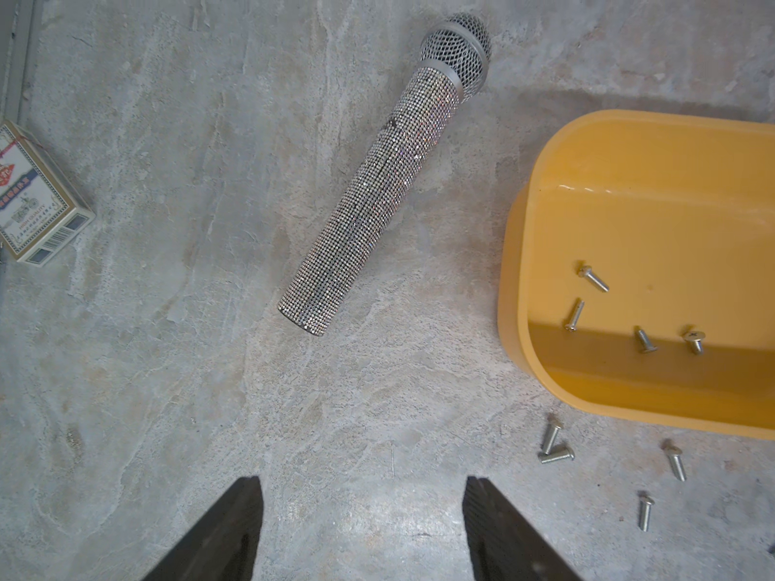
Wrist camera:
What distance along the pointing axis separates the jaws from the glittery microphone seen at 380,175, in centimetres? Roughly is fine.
16 centimetres
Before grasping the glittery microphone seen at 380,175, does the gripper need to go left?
No
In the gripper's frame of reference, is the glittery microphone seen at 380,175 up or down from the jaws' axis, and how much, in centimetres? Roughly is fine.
6 centimetres up
